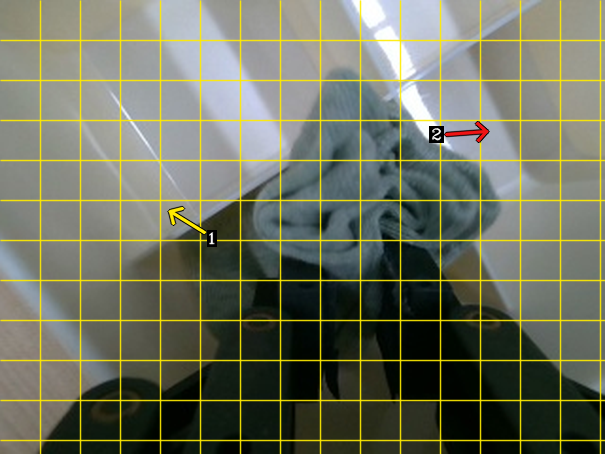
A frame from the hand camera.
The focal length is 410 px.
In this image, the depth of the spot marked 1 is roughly 134 mm.
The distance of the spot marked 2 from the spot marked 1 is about 108 mm.
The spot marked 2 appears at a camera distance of 137 mm.
